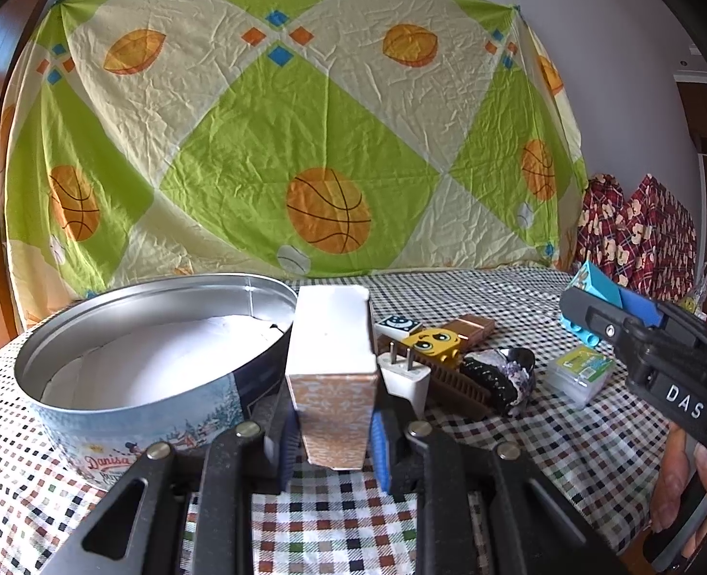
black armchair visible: No.
Distance (the white plug charger at (407, 379), point (372, 262)): 423 mm.
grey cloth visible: No.
the yellow toy block depth value: 246 mm.
distance from camera to the checked tablecloth at (333, 524): 111 mm.
